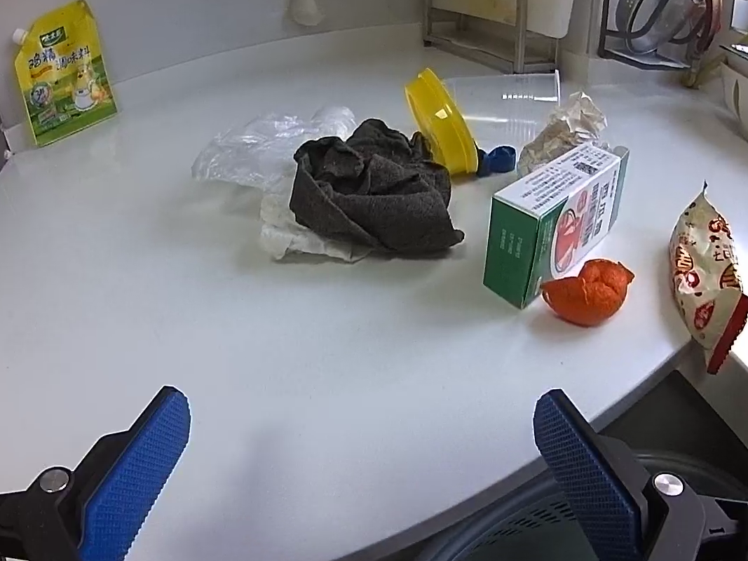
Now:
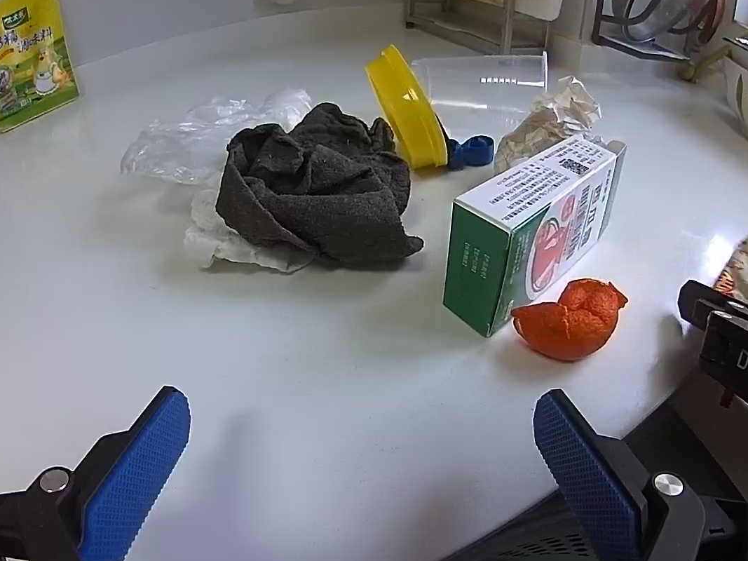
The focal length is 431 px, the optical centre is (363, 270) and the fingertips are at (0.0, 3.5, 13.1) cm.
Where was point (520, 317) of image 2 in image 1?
[548, 290]
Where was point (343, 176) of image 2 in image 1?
[396, 180]
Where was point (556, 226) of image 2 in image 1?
[573, 216]
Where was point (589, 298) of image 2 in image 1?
[602, 273]
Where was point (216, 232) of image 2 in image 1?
[288, 228]
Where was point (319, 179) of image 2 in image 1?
[376, 183]
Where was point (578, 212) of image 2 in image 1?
[590, 205]
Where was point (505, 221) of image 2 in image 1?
[534, 210]
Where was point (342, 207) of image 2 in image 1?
[400, 204]
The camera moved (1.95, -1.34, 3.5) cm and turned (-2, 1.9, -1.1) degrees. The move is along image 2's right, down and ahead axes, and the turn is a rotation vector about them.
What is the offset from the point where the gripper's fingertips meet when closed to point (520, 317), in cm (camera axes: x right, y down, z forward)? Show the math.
In image 1: (548, 290)
Lens distortion: small
Corrected for the turn = (548, 290) rotated by (2, -1.9, 1.1) degrees = (531, 278)
Disparity in y = 278 - 317 = -39 px
Pixels from centre = 278 - 270 = 8 px
Depth = (focal length × move down - pixels from centre × move ahead) / disparity = (431 × (-1.34) - 8 × 3.5) / (-39) = (-577.54 - 28) / (-39) = -605.54 / (-39) = 15.5 cm
Right of the camera ≈ 6.0 cm
Down from the camera ≈ 1.8 cm
Offset = (right, down, depth) - fingertips = (6.0, 1.8, 15.5) - (0.0, 3.5, 13.1) = (6.0, -1.7, 2.4) cm
Between the fingers? no
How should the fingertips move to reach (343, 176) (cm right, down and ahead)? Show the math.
In image 1: (396, 180)
Lens distortion: small
Corrected for the turn = (396, 180) rotated by (2, -1.9, 1.1) degrees = (384, 165)
Disparity in x = 384 - 343 = 41 px
Pixels from centre = 384 - 363 = 21 px
Depth = (focal length × move right - pixels from centre × move ahead) / disparity = (431 × 1.95 - 21 × 3.5) / 41 = (840.45 - 73.5) / 41 = 766.95 / 41 = 18.7 cm
Right of the camera = (x - centre x) × depth / focal length = (343 - 363) × 18.7 / 431 = -0.9 cm
Down from the camera = (y - centre y) × depth / focal length = (176 - 270) × 18.7 / 431 = -4.1 cm
Offset = (right, down, depth) - fingertips = (-0.9, -4.1, 18.7) - (0.0, 3.5, 13.1) = (-0.9, -7.6, 5.6) cm
Between the fingers? no
